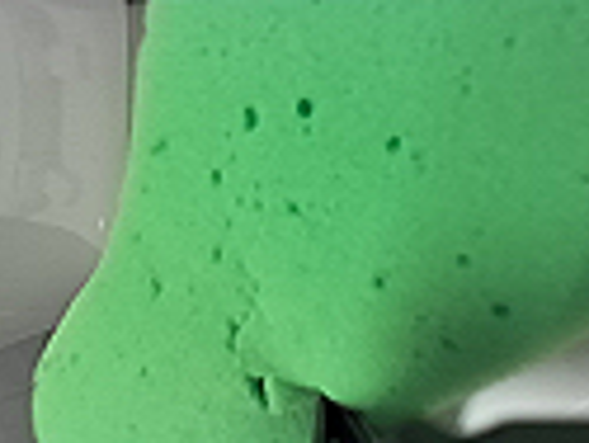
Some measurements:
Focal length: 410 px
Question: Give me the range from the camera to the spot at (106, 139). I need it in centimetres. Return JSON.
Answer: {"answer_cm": 29.1}

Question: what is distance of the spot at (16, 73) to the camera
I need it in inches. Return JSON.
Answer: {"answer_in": 9.7}

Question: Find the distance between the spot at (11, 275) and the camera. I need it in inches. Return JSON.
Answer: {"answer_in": 11.4}

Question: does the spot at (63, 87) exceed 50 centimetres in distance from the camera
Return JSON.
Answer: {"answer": false}

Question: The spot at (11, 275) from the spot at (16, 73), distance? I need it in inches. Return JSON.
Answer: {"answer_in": 5.6}

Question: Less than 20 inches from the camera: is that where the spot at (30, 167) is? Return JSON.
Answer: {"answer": true}

